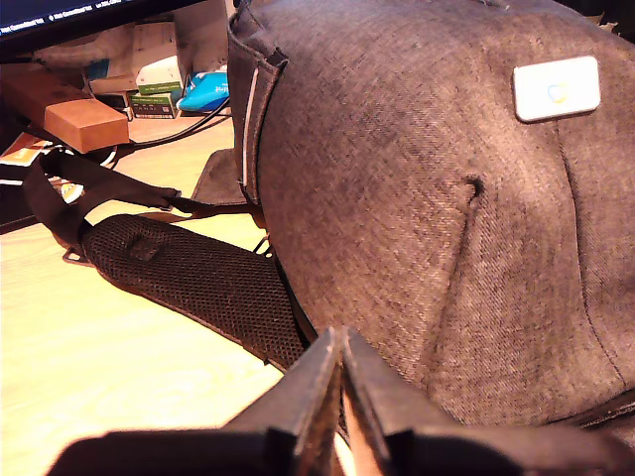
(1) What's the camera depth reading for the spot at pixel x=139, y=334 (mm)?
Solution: The depth is 352 millimeters.
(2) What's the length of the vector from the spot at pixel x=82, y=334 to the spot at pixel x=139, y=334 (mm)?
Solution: Best guess: 44 millimeters.
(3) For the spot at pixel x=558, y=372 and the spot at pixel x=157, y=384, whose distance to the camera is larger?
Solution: The spot at pixel x=157, y=384, I'd say.
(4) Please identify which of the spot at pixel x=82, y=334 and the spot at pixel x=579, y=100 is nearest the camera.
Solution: The spot at pixel x=579, y=100, by the look of it.
